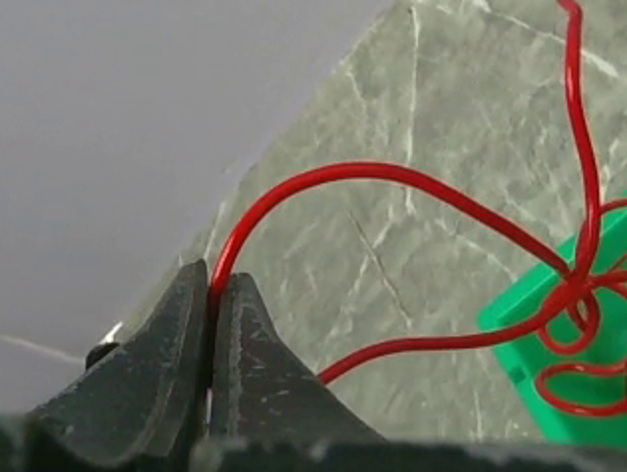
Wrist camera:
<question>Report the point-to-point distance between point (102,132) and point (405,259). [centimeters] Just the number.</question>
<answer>25.3</answer>
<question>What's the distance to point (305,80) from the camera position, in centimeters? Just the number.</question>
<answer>62.0</answer>
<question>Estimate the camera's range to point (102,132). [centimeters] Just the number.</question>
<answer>58.9</answer>
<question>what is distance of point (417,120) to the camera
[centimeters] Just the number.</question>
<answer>53.6</answer>
